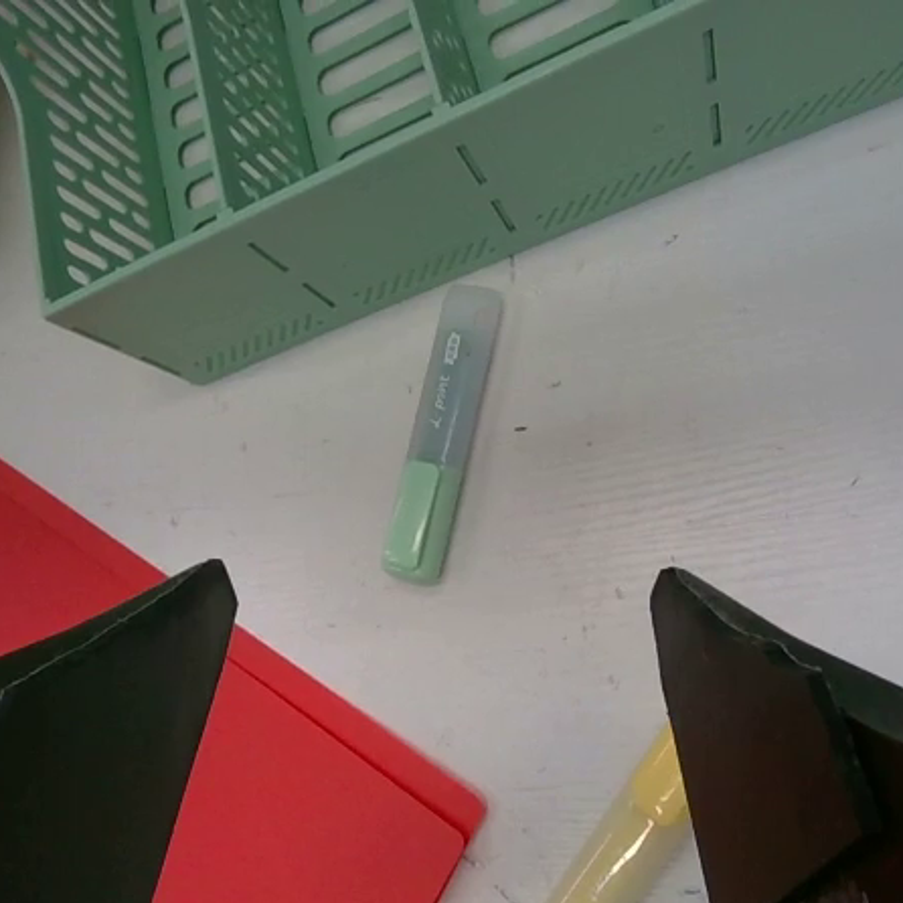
Prompt: Which side of the yellow highlighter at column 606, row 871, right or left from the camera's view, is nearer to the green highlighter at column 440, row 436 for a hand to reach in?
Response: Left

Prompt: Consider two statements: the yellow highlighter at column 606, row 871 is to the right of the green highlighter at column 440, row 436, and the yellow highlighter at column 606, row 871 is to the left of the green highlighter at column 440, row 436. Which statement fails, the second claim or the first claim?
Response: The second claim

